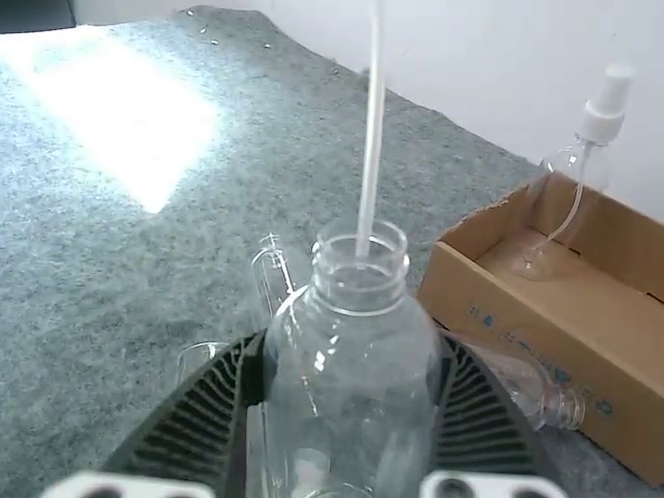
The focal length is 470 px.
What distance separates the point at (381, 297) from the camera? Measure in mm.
105 mm
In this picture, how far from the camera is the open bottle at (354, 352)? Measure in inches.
4.2 in
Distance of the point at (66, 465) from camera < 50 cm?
yes
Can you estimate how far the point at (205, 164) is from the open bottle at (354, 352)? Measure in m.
0.326 m
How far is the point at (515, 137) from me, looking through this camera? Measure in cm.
49.1 cm
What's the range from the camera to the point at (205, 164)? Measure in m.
0.396 m
